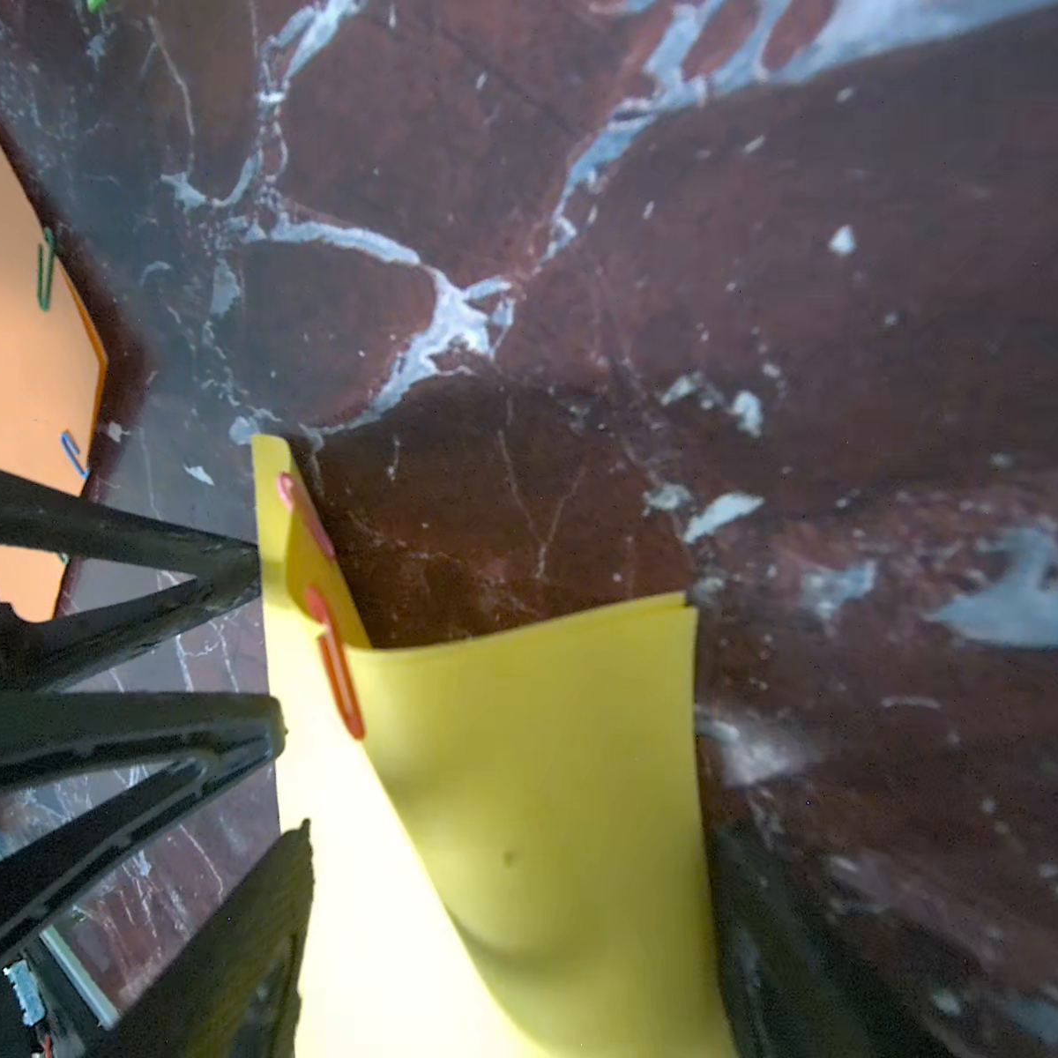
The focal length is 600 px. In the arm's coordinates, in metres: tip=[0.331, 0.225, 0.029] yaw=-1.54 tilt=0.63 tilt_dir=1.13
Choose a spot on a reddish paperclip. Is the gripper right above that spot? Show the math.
Reddish paperclip: pixel (332, 651)
Spot straight below the gripper: (574, 789)
Gap right in the image ≈ -0.051 m
Gap up in the image ≈ 0.019 m
Image right, in the arm's axes = (cos(yaw), sin(yaw)) = (cos(-1.54), sin(-1.54)) = (0.031, -1.000)
Image up, in the arm's axes = (-sin(yaw), cos(yaw)) = (1.000, 0.031)
Move = gap right × image right + gap up × image up = -0.051 × (0.031, -1.000) + 0.019 × (1.000, 0.031) = (0.017, 0.052) m
Goal = tip + move = (0.331, 0.225) + (0.017, 0.052) = (0.348, 0.277) m
Length of the move = √(0.017² + 0.052²) = 0.055 m
Lined up (within 0.02 m)? 0.055 ≥ 0.02, so no
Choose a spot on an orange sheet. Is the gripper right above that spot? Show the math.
Orange sheet: pixel (15, 361)
Spot straight below the gripper: (574, 789)
Gap right in the image ≈ -0.234 m
Gap up in the image ≈ 0.080 m
Image right, in the arm's axes = (cos(yaw), sin(yaw)) = (cos(-1.54), sin(-1.54)) = (0.031, -1.000)
Image up, in the arm's axes = (-sin(yaw), cos(yaw)) = (1.000, 0.031)
Move = gap right × image right + gap up × image up = -0.234 × (0.031, -1.000) + 0.080 × (1.000, 0.031) = (0.073, 0.236) m
Goal = tip + move = (0.331, 0.225) + (0.073, 0.236) = (0.404, 0.461) m
Length of the move = √(0.073² + 0.236²) = 0.247 m
Lined up (within 0.02 m)? 0.247 ≥ 0.02, so no
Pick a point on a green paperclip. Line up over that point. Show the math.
Green paperclip: pixel (44, 251)
Spot straight below the gripper: (574, 789)
Gap right in the image ≈ -0.185 m
Gap up in the image ≈ 0.110 m
Image right, in the arm's axes = (cos(yaw), sin(yaw)) = (cos(-1.54), sin(-1.54)) = (0.031, -1.000)
Image up, in the arm's axes = (-sin(yaw), cos(yaw)) = (1.000, 0.031)
Move = gap right × image right + gap up × image up = -0.185 × (0.031, -1.000) + 0.110 × (1.000, 0.031) = (0.104, 0.188) m
Goal = tip + move = (0.331, 0.225) + (0.104, 0.188) = (0.435, 0.413) m
Length of the move = √(0.104² + 0.188²) = 0.215 m
Lined up before the move (within 0.02 m)? 0.215 ≥ 0.02, so no
